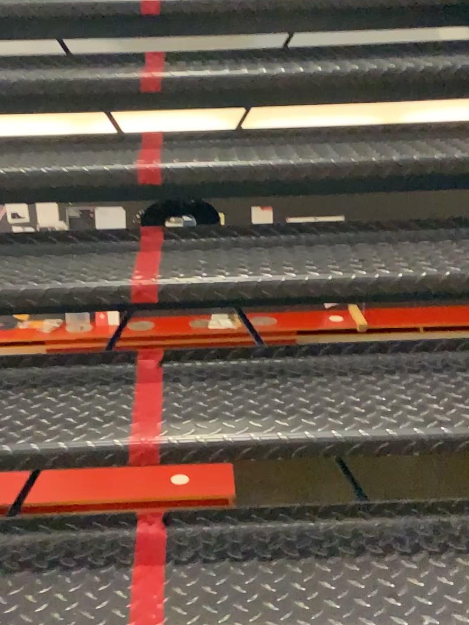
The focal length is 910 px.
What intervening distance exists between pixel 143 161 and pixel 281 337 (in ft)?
1.95

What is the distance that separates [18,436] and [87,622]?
0.33 meters

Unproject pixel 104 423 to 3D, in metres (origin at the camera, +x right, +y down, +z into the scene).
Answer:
(-0.21, 0.18, 1.52)

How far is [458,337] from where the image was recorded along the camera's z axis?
1.76 m

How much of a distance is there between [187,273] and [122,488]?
43 cm

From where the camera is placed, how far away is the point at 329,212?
2.03 m

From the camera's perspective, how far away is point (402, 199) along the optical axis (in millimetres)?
2050

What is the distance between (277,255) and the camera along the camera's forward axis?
5.89 feet

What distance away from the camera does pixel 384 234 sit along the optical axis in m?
1.90

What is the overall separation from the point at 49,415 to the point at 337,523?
20.1 inches

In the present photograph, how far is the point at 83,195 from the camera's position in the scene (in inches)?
79.0

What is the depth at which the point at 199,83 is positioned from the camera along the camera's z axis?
2.31m

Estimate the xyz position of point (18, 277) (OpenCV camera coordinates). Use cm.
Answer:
(-41, -7, 174)

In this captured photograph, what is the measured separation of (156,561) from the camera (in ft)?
4.62

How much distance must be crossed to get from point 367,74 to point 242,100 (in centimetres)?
32

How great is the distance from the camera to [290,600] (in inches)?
52.5

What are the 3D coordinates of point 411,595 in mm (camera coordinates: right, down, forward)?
(252, 405, 1340)
